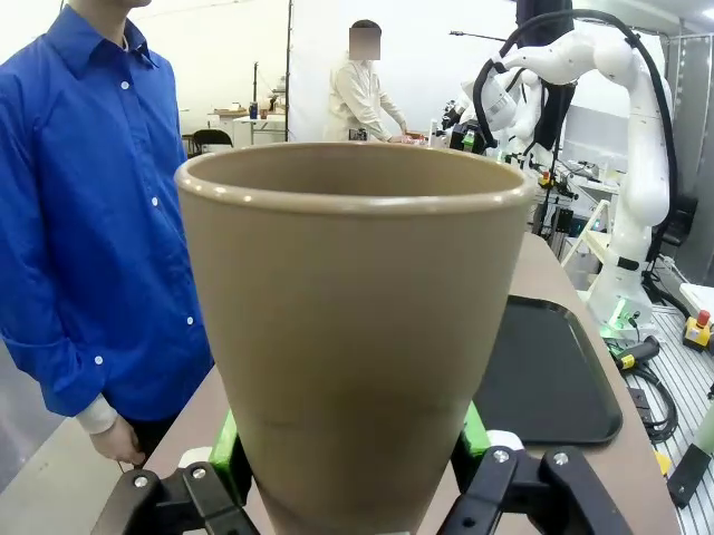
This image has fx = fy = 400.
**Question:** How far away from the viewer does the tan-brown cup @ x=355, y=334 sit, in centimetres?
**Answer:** Maybe 7cm.

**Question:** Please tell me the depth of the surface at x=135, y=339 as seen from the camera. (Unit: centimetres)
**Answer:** The surface at x=135, y=339 sits about 57cm away.

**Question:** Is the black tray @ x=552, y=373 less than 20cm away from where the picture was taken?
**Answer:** No

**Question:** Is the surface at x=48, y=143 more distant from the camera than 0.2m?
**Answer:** Yes

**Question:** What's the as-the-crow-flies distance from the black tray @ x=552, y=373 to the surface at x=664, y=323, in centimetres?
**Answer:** About 69cm.

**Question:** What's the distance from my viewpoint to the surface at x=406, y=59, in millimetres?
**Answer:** Roughly 2923mm from the viewpoint.

